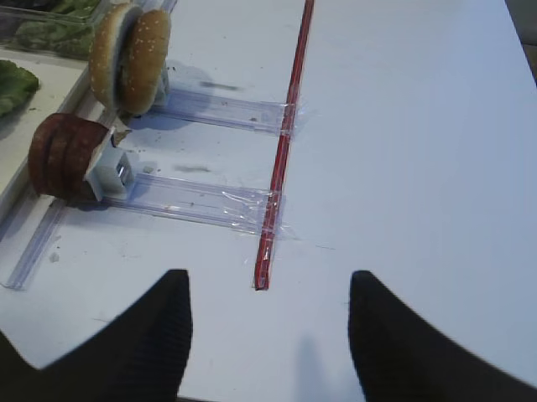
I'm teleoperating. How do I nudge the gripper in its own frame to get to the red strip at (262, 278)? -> 5 millimeters left, 99 millimeters down, 158 millimeters forward
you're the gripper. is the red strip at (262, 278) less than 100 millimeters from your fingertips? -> No
